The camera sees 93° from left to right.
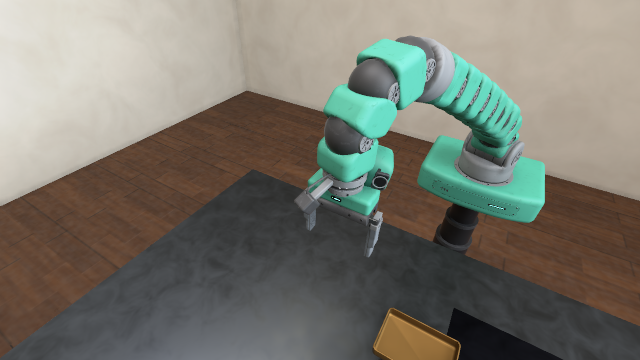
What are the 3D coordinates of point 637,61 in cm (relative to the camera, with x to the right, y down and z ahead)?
(208.5, -77.8, 201.1)

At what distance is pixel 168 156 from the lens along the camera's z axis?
2725 millimetres

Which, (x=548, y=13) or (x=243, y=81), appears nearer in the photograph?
(x=548, y=13)

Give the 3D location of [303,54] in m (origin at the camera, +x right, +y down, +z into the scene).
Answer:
(-0.176, -1.337, 3.262)

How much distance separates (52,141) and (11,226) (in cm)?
66.6

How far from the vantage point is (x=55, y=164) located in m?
2.385

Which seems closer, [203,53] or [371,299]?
[371,299]

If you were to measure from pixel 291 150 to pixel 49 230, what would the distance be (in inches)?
72.19

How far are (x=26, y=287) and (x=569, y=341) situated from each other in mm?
2401

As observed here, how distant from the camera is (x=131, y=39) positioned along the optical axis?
2562mm

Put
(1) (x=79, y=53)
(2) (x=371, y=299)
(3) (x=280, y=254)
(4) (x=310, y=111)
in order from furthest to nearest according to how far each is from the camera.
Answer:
(4) (x=310, y=111), (1) (x=79, y=53), (3) (x=280, y=254), (2) (x=371, y=299)

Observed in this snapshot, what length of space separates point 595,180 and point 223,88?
3.721 m

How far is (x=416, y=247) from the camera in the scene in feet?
2.904

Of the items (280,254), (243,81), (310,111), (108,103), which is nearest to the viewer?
(280,254)

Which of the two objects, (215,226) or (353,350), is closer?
(353,350)

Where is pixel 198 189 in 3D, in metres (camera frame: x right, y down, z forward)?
(-0.943, 0.074, 2.377)

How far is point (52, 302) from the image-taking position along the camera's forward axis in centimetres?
161.9

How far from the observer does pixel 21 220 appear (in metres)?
2.074

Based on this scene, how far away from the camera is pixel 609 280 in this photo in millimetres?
1815

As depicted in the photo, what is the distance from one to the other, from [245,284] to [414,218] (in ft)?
5.422

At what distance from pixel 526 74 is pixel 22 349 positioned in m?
3.030

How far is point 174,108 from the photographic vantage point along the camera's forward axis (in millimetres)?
3133

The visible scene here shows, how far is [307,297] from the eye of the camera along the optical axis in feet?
2.467
